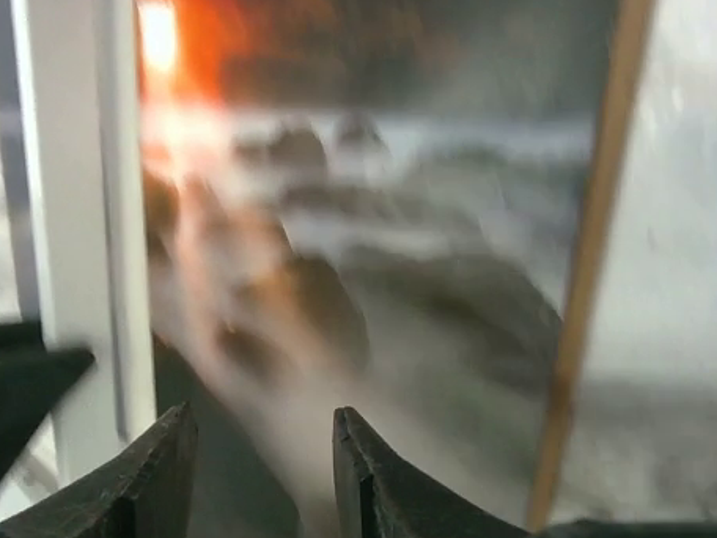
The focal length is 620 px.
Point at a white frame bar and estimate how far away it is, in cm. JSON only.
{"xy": [87, 241], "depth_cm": 23.7}
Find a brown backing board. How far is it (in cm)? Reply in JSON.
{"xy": [584, 265], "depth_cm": 13.4}
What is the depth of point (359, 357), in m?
0.184
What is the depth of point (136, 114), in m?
0.228
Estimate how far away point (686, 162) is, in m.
0.118
